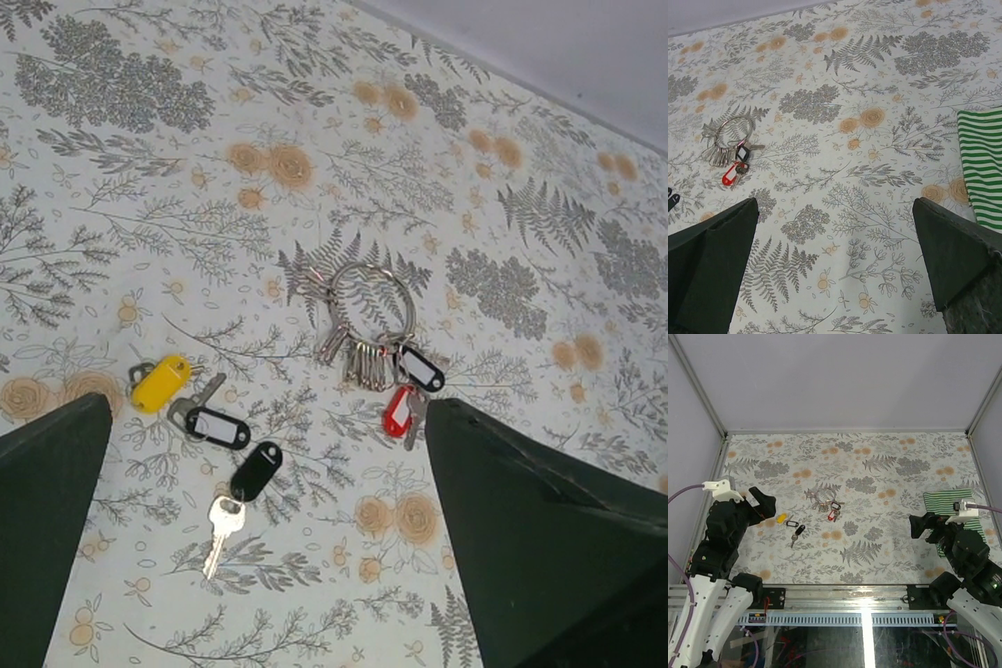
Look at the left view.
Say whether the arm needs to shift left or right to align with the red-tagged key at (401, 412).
right
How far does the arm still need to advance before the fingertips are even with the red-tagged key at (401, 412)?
156 mm
